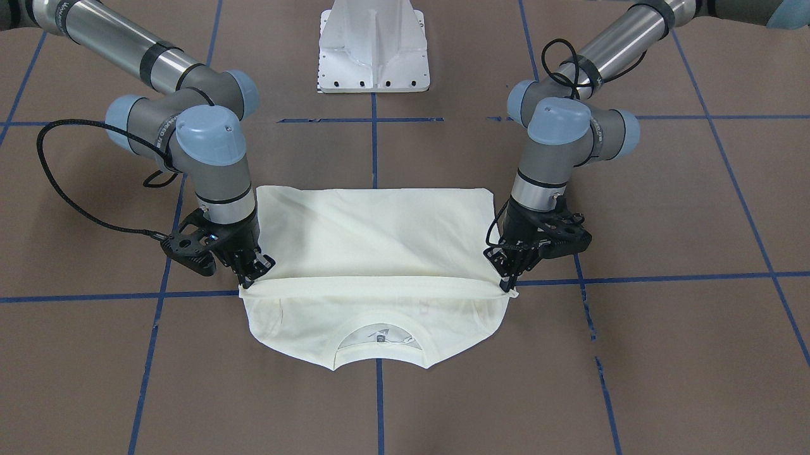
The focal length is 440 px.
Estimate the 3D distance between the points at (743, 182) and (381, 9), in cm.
88.0
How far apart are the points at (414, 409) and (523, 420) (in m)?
0.188
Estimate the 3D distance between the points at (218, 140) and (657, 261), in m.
0.836
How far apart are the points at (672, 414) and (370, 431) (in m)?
0.526
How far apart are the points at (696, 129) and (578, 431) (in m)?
0.758
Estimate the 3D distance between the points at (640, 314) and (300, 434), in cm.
66.0
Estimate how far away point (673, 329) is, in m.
0.824
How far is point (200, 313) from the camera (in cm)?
79.9
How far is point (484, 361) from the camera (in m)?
0.785
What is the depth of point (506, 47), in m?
1.121
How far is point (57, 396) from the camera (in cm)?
72.9
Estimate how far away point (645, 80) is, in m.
1.085
